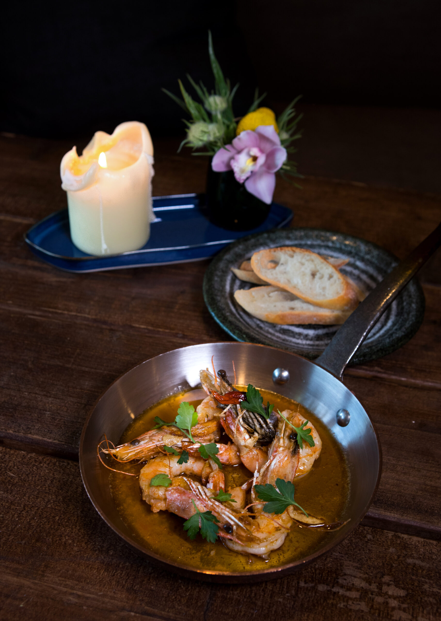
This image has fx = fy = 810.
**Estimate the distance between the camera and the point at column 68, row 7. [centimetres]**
100.9

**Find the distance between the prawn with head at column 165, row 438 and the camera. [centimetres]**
53.7

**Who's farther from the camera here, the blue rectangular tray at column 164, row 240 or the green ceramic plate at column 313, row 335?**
blue rectangular tray

